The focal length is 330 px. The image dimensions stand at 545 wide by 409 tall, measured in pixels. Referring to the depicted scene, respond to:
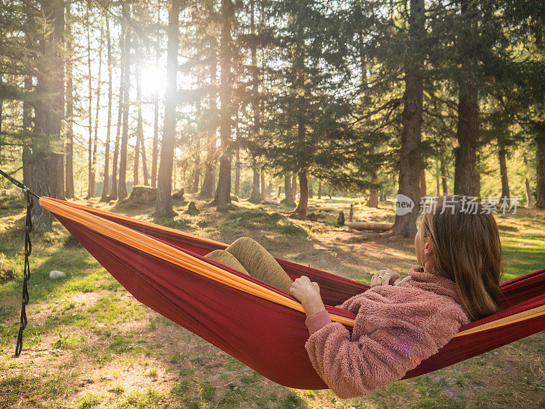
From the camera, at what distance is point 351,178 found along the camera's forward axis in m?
9.17

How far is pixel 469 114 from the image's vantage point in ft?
22.0

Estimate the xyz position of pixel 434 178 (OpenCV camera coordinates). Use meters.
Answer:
(9.72, -1.57, 19.80)

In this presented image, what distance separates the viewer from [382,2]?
6.12m

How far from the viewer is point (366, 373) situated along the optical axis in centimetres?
89

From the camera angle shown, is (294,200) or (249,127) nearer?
(249,127)

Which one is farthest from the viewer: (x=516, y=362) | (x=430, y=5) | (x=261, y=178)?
(x=261, y=178)

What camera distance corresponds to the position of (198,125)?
29.4ft

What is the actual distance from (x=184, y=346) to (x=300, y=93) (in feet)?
22.1

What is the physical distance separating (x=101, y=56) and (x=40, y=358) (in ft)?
46.3

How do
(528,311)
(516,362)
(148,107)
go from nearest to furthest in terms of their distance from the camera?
(528,311)
(516,362)
(148,107)

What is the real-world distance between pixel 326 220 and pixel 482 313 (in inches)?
400

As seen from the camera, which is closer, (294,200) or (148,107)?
(148,107)

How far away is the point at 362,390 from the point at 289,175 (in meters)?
9.59

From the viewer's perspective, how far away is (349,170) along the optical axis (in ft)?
29.2

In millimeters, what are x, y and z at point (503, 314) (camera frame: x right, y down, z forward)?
(741, 352, 1060)

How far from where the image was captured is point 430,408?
184 cm

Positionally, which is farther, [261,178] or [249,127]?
[261,178]

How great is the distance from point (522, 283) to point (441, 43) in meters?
5.07

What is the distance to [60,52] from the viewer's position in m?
5.43

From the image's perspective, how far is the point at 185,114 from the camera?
9.21 metres

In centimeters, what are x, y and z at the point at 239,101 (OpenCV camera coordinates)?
(-90, -280, 905)

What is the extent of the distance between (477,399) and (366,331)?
153cm
